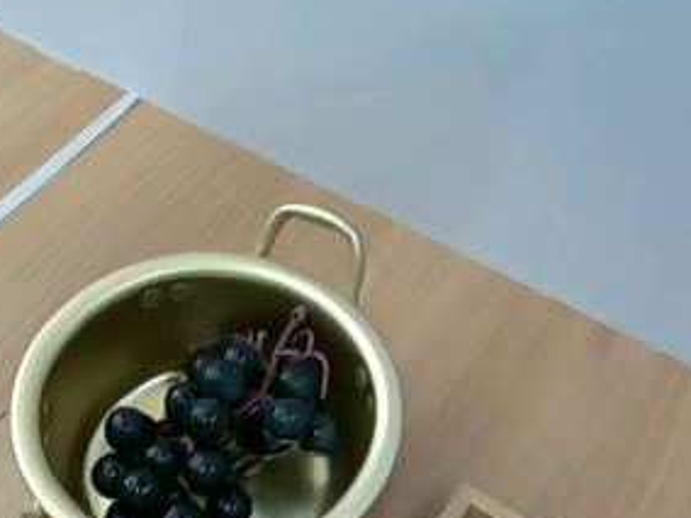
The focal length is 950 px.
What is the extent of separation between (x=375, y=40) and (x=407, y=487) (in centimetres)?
22.5

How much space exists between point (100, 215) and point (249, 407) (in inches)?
7.73

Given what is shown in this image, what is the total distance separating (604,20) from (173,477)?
0.875 feet

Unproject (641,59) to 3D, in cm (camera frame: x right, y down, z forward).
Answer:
(12.4, -8.4, 42.5)

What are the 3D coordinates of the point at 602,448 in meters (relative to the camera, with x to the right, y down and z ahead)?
(0.126, 0.095, 0.479)

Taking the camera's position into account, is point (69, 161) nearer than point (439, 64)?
No

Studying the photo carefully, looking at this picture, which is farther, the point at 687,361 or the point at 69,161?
the point at 69,161

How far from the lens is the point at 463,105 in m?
0.492

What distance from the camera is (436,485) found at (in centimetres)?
45.6

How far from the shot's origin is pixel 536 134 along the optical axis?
1.574ft

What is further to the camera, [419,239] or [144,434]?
[419,239]

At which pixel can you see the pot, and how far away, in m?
[62, 373], 0.412 m

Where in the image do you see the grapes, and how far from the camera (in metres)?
(198,434), 0.394 metres

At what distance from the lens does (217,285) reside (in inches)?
17.53

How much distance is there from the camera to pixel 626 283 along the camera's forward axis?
1.666 feet

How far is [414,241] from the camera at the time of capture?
0.563m

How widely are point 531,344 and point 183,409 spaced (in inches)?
8.13

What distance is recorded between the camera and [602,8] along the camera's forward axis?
41.9 centimetres

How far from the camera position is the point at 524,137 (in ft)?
1.589
